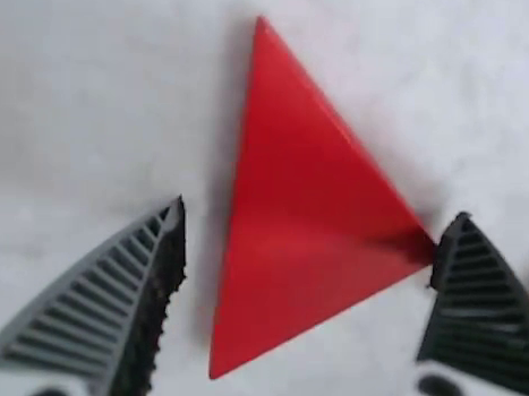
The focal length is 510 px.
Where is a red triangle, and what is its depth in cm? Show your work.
Pixel: (324, 235)
Endpoints: (235, 197), (419, 223)
Span in pixels = sqrt((419 - 235)^2 + (223 - 197)^2) = 186 px
Real span ≈ 4.2 cm
Depth = focal length * real span / span in pixels = 510 * 4.2 / 186 = 11.5 cm
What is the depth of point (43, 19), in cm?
10.6
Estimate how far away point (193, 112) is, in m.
0.11
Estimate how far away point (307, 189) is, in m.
0.11
